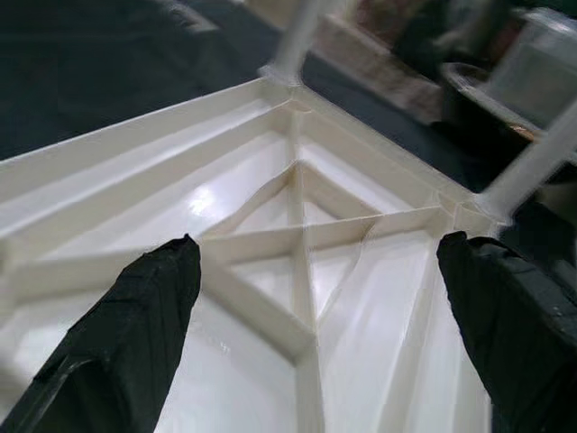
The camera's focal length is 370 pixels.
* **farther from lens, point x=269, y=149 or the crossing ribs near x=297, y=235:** Point x=269, y=149
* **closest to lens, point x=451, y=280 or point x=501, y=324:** Point x=501, y=324
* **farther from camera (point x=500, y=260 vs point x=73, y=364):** Point x=500, y=260
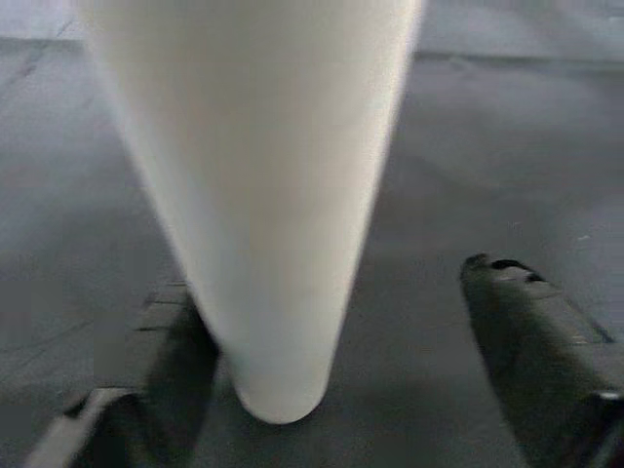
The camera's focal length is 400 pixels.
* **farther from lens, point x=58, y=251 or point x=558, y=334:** Point x=58, y=251
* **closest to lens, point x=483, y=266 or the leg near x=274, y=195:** The leg near x=274, y=195
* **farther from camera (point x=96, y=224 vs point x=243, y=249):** Point x=96, y=224
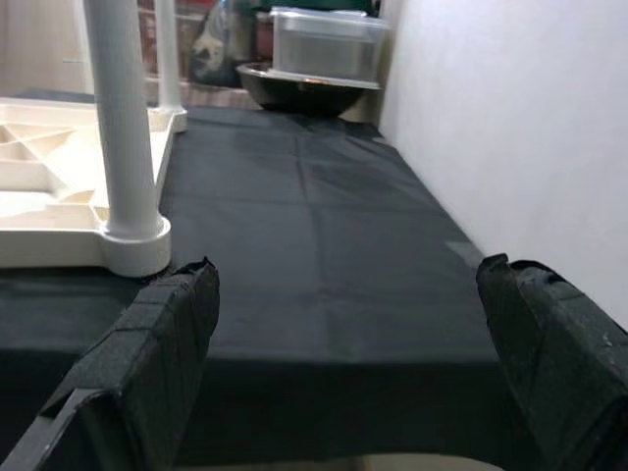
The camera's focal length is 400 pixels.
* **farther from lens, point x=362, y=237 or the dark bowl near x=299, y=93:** The dark bowl near x=299, y=93
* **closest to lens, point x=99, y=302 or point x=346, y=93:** Point x=99, y=302
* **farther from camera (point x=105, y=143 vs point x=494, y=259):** Point x=105, y=143
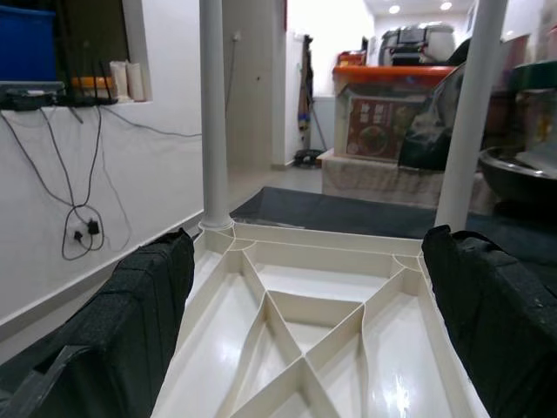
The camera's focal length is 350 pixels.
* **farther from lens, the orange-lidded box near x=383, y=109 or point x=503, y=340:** The orange-lidded box near x=383, y=109
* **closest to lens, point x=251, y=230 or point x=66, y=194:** Point x=251, y=230
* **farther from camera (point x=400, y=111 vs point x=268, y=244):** Point x=400, y=111
